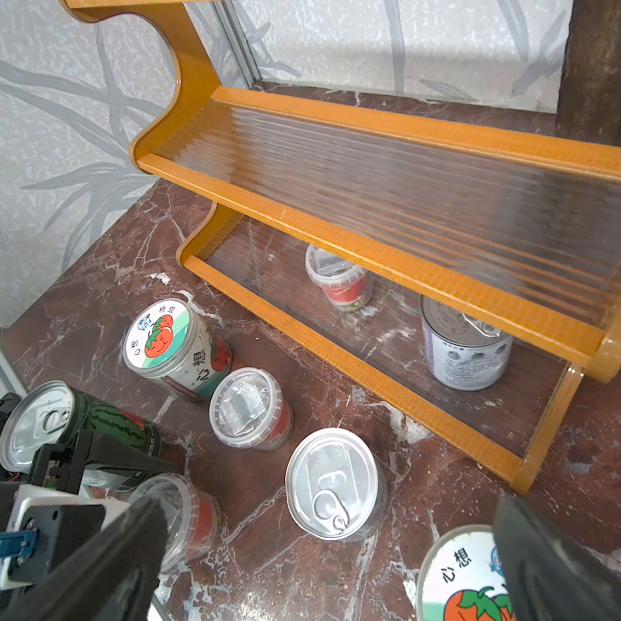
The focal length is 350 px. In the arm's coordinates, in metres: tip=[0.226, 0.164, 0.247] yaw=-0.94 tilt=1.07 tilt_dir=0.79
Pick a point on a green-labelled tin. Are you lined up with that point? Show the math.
Green-labelled tin: pixel (58, 410)
Going straight down, the gripper lands at: (413, 545)
Offset right in the image ≈ -0.289 m
Offset up in the image ≈ 0.094 m
Image right, in the arm's axes = (cos(yaw), sin(yaw)) = (cos(-0.94), sin(-0.94)) = (0.590, -0.808)
Image up, in the arm's axes = (-sin(yaw), cos(yaw)) = (0.808, 0.590)
Move = offset right × image right + offset up × image up = -0.289 × (0.590, -0.808) + 0.094 × (0.808, 0.590) = (-0.095, 0.289) m
Target = tip + move = (0.226, 0.164) + (-0.095, 0.289) = (0.131, 0.453) m
Length of the move = √((-0.095)² + 0.289²) = 0.304 m
Lined up (within 0.02 m)? 0.304 ≥ 0.02, so no
